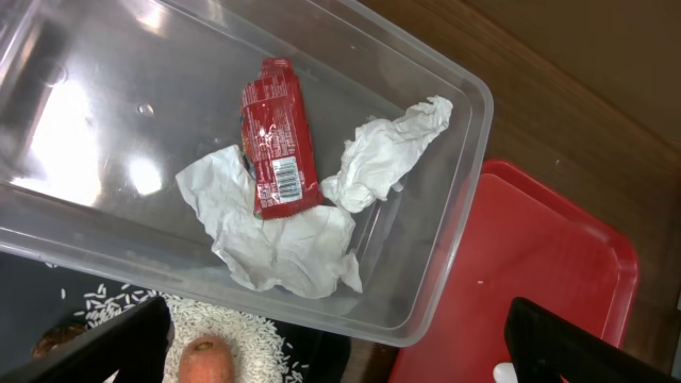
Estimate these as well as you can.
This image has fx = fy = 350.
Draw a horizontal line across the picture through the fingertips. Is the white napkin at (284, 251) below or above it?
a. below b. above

b.

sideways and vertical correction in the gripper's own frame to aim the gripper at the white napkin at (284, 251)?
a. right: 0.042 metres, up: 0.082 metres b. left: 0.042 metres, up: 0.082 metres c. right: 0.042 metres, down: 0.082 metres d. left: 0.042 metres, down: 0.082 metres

d.

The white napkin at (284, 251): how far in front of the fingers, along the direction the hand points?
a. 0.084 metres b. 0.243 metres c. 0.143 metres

c.

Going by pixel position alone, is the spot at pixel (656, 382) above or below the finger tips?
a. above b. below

b.

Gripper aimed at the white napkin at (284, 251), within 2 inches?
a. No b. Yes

a.

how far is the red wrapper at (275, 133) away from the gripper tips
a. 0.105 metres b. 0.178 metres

b.

